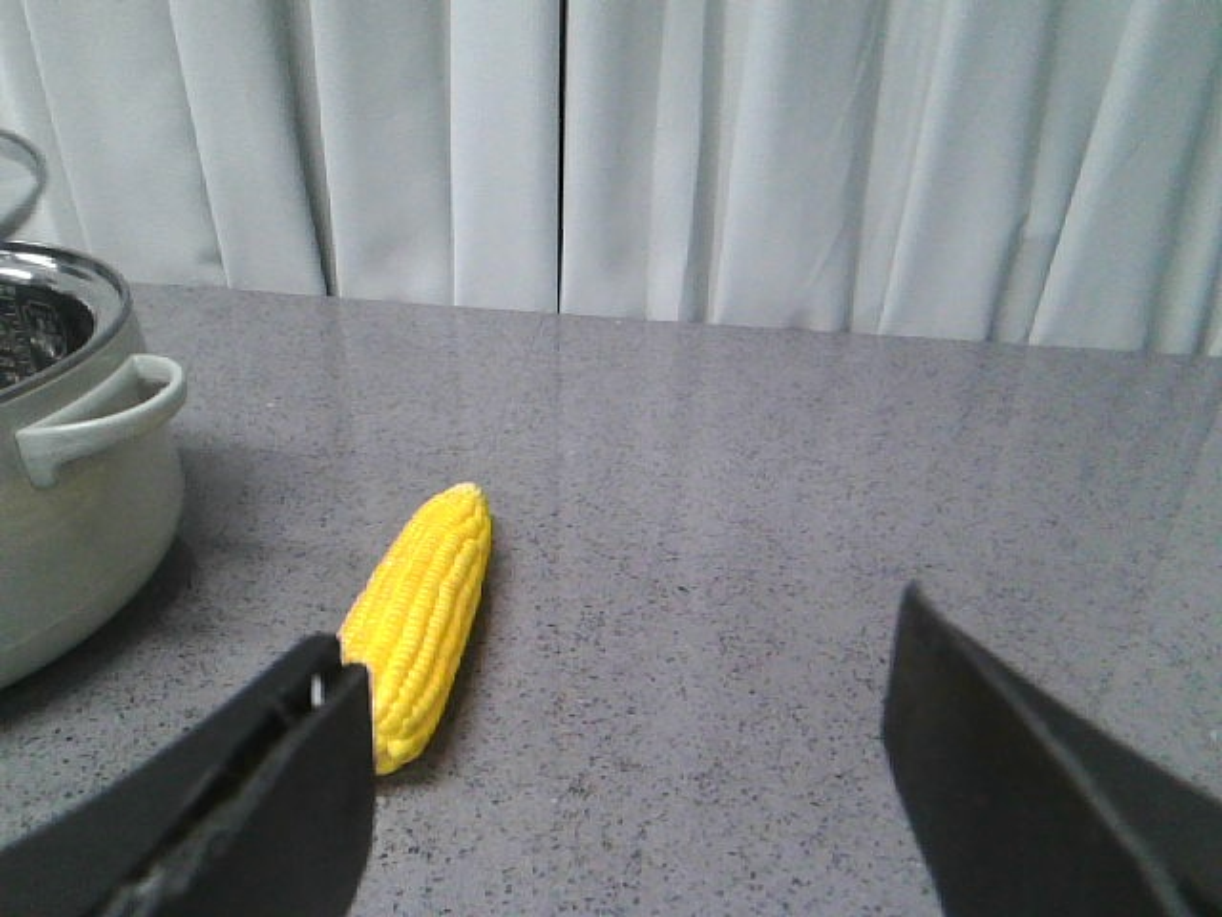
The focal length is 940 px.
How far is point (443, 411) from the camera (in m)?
0.634
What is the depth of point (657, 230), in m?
0.754
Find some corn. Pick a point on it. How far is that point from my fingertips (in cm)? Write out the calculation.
Where the fingertips would meet: pixel (628, 695), depth ≈ 11.7 cm
Corn: pixel (405, 629), depth ≈ 37.4 cm
Forward = object depth − fingertip depth = 37.4 − 11.7 = 25.7 cm
Right of the fingertips ≈ -8.2 cm
Down from the fingertips ≈ 4.4 cm
Total distance = √(forward² + right² + down²) = √(25.7² + (-8.2)² + 4.4²) = 27.3 cm
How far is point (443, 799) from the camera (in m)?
0.359
